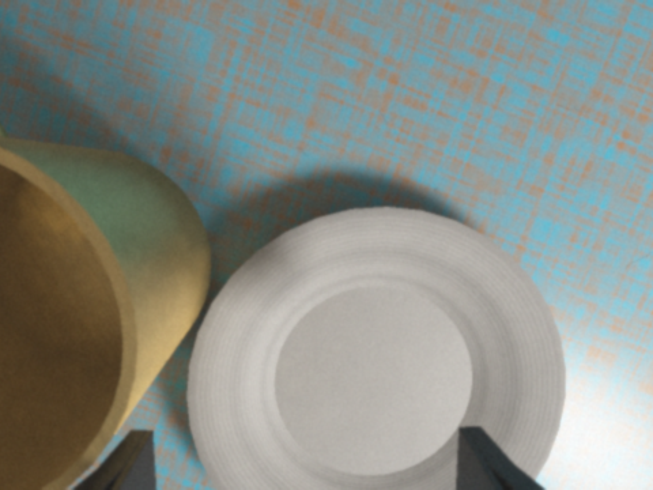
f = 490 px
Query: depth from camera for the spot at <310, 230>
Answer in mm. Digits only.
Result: 174
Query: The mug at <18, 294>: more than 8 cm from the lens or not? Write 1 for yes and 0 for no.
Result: 1
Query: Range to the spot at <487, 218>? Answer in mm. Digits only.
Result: 194
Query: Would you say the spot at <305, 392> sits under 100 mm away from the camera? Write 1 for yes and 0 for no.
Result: 0
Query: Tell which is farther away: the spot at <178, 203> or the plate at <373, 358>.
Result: plate at <373, 358>
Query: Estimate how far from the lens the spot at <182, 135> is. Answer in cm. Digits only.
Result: 18.3
